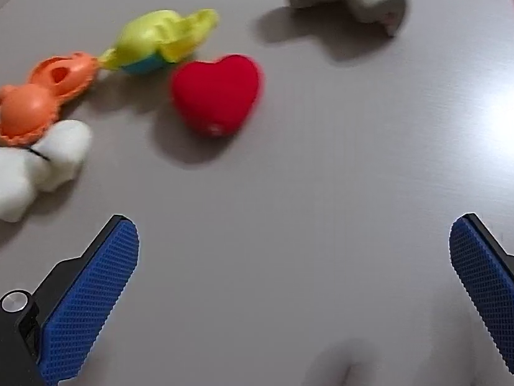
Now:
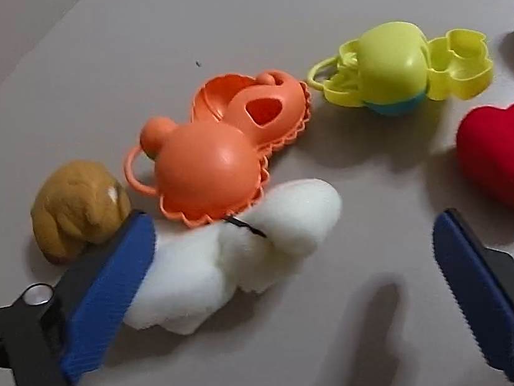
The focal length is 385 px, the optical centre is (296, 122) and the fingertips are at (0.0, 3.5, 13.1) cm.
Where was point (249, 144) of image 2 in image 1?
[50, 96]
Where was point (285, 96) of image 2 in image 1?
[79, 66]
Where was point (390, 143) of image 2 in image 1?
[141, 95]
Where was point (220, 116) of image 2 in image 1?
[40, 81]
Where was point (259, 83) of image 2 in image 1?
[64, 59]
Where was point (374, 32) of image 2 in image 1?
[140, 18]
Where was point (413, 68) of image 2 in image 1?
[144, 39]
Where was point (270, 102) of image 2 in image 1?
[63, 69]
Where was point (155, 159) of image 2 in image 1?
out of view
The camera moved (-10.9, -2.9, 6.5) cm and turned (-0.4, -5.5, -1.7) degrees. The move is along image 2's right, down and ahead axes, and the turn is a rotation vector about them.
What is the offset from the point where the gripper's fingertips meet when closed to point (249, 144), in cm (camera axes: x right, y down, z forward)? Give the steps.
Same point in image 1: (50, 96)
Lens distortion: too large to triangulate
Depth by eye ≈ 13.9 cm
Right of the camera = (x - centre x) * depth / focal length = (249 - 296) * 13.9 / 385 = -1.7 cm
Down from the camera = (y - centre y) * depth / focal length = (144 - 122) * 13.9 / 385 = 0.8 cm
From the fingertips = (right, down, depth) - fingertips = (-1.7, 0.8, 13.9) - (0.0, 3.5, 13.1) = (-1.7, -2.7, 0.8) cm
Would the fingertips close on that exact spot? no
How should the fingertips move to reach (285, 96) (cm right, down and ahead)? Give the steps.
Same point in image 1: (79, 66)
Lens distortion: too large to triangulate
Depth by eye ≈ 15.2 cm
Right of the camera = (x - centre x) * depth / focal length = (285 - 296) * 15.2 / 385 = -0.4 cm
Down from the camera = (y - centre y) * depth / focal length = (96 - 122) * 15.2 / 385 = -1.0 cm
From the fingertips = (right, down, depth) - fingertips = (-0.4, -1.0, 15.2) - (0.0, 3.5, 13.1) = (-0.4, -4.5, 2.1) cm
Would the fingertips close on that exact spot? no
